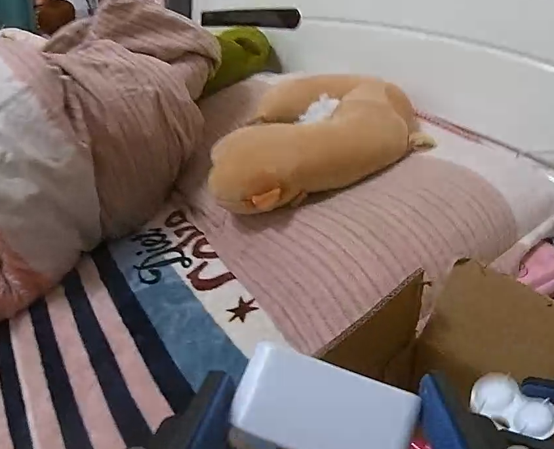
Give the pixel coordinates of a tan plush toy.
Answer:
(315, 152)

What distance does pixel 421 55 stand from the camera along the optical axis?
64.5 cm

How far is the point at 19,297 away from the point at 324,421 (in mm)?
561

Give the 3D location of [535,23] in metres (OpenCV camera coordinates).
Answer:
(0.367, -0.317, 0.454)

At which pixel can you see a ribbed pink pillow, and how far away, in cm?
(381,237), 40.4 cm

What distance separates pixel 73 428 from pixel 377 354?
1.099 ft

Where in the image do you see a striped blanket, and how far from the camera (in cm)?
(19, 368), 42.7 cm

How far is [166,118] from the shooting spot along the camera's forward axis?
0.554 m

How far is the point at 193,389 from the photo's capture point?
386 millimetres

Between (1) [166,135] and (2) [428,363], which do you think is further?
(1) [166,135]

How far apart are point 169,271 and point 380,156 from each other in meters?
0.328

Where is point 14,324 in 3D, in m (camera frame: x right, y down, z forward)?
(-0.399, 0.133, 0.497)

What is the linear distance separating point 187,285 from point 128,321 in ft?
0.307

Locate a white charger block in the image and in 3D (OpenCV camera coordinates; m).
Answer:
(326,407), at (0.013, 0.051, 0.103)

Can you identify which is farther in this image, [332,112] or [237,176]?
[332,112]

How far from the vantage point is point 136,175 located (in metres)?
0.567

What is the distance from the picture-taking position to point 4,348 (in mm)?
458

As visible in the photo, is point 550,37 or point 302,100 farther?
point 302,100

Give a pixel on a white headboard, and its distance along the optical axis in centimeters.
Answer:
[492, 14], 50.9 centimeters

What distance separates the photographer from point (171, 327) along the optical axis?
0.464 m

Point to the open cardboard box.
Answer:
(511,322)

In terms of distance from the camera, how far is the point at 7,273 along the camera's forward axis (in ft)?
1.566

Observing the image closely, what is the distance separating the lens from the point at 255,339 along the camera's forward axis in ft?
1.409
